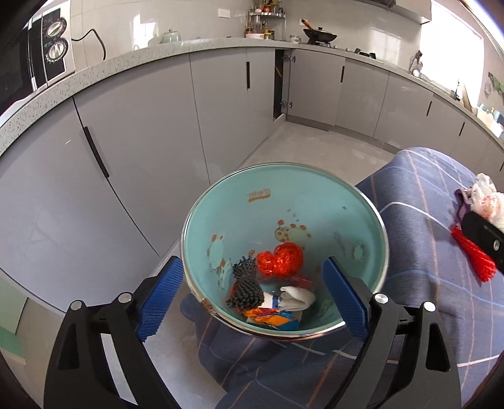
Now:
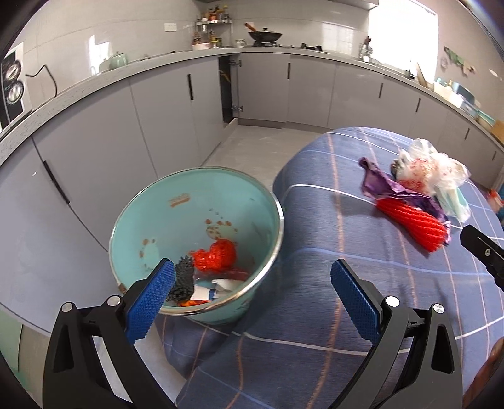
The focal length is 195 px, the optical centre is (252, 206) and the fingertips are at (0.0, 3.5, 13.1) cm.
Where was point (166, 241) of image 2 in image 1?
[233, 239]
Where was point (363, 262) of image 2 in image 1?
[450, 287]
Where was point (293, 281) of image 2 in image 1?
[403, 302]
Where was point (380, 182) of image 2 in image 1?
[466, 215]
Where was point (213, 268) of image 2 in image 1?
[279, 273]
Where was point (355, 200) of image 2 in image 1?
[440, 226]
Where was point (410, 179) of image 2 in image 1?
[480, 214]
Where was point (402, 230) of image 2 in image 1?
[467, 259]
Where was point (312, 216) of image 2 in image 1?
[416, 238]
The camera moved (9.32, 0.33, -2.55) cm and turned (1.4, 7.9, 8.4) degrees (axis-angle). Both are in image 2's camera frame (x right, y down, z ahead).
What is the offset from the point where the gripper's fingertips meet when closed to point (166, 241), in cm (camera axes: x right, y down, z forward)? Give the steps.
Match in image 1: (233, 239)
Lens distortion: too large to triangulate
Estimated depth ~ 33.3 cm
Right of the camera ~ -15.9 cm
Down from the camera ~ 6.4 cm
Offset = (right, down, depth) - fingertips = (-15.9, 6.4, 33.3) - (0.0, 3.5, 13.1) = (-15.9, 2.9, 20.2) cm
If I closed now, would that point be between the fingertips? no
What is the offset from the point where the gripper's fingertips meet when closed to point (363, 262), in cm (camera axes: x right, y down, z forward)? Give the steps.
Match in image 1: (450, 287)
Lens distortion: too large to triangulate
Estimated depth ~ 15.8 cm
Right of the camera ~ 10.6 cm
Down from the camera ~ 5.3 cm
Offset = (right, down, depth) - fingertips = (10.6, 5.3, 15.8) - (0.0, 3.5, 13.1) = (10.6, 1.8, 2.7) cm
If I closed now, would that point be between the fingertips? no
